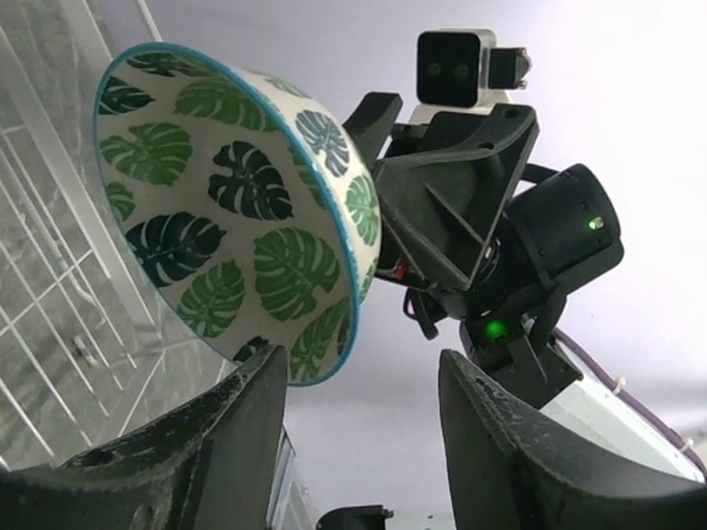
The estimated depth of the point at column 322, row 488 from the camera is 81.4 cm.
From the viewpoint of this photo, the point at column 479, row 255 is 25.5 cm away.
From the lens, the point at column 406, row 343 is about 74.8 cm away.
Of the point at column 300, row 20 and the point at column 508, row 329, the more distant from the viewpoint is the point at column 300, row 20.
